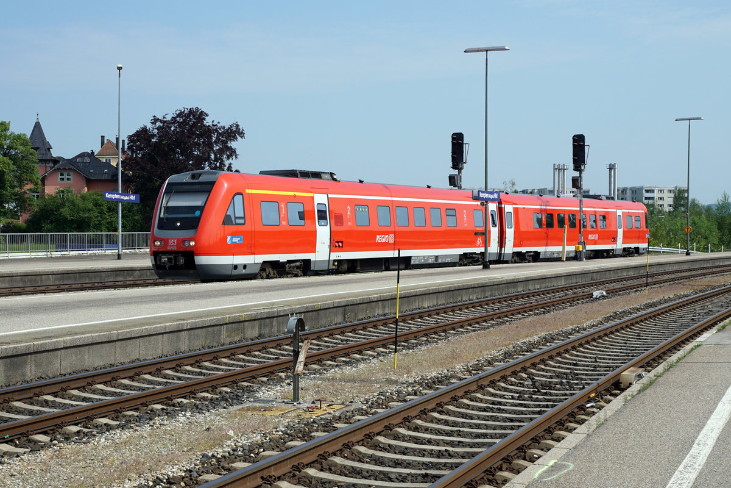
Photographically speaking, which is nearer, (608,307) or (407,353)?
(407,353)

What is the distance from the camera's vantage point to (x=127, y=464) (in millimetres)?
6348

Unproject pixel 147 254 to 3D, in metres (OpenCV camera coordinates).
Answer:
(-12.81, 0.63, 46.06)

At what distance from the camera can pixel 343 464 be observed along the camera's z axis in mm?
6355

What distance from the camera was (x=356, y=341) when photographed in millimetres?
13734

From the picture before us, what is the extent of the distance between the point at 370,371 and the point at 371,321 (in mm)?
4748

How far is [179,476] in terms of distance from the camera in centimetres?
599

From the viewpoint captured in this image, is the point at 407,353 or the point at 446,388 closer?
the point at 446,388

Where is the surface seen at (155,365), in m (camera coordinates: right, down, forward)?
(-2.82, 1.63, 10.55)

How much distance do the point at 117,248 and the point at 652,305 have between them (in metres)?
34.9

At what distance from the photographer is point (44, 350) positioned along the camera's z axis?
9.95m

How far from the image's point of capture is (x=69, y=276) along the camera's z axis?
1040 inches

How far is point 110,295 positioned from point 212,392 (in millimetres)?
9224

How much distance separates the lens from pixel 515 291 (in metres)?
25.1

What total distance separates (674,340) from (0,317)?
11520mm

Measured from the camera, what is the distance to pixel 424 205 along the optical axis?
98.2ft

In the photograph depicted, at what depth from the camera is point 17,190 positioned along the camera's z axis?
255 ft

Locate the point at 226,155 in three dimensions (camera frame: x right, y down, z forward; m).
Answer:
(-11.04, -7.03, 62.28)

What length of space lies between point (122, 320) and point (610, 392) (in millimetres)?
7728

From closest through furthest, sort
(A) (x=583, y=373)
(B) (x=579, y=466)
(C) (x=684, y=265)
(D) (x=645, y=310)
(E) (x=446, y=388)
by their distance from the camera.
(B) (x=579, y=466) < (E) (x=446, y=388) < (A) (x=583, y=373) < (D) (x=645, y=310) < (C) (x=684, y=265)

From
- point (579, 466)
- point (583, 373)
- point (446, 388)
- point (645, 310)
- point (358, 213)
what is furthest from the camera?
point (358, 213)

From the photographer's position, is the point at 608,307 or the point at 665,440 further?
the point at 608,307

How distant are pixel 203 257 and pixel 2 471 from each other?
47.8 feet
